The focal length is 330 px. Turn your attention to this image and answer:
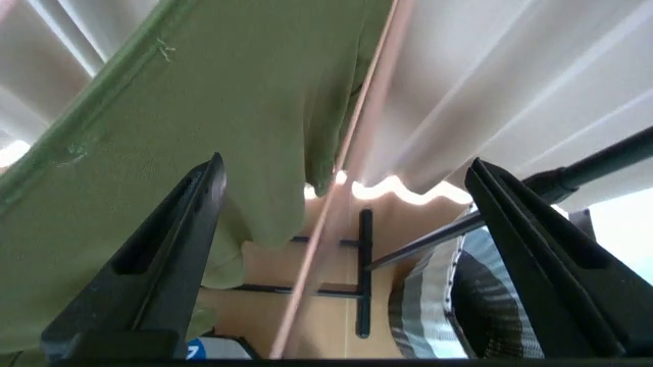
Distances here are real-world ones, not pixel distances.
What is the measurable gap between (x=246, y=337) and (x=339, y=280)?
0.324 metres

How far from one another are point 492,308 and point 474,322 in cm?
6.7

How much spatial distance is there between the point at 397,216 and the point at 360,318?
360 mm

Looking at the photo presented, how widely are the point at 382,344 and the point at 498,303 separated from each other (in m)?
0.364

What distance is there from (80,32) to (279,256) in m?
0.752

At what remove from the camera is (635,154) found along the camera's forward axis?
0.236 meters

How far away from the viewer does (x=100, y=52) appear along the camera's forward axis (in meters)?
0.515

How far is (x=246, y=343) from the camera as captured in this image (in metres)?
0.947

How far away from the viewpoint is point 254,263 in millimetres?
1023

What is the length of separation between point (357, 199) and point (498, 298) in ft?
1.706

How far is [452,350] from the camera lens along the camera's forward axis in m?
0.644

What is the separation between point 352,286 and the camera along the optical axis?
1.057 meters

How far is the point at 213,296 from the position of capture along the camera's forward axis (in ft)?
3.229

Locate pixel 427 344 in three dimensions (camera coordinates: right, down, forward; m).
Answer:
(0.239, 0.365, 0.751)

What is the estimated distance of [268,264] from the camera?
1028 mm

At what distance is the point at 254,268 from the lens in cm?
101.9

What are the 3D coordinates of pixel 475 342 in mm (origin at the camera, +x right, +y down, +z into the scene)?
(453, 465, 967)

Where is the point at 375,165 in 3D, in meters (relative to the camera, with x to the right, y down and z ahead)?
(0.168, -0.060, 1.048)
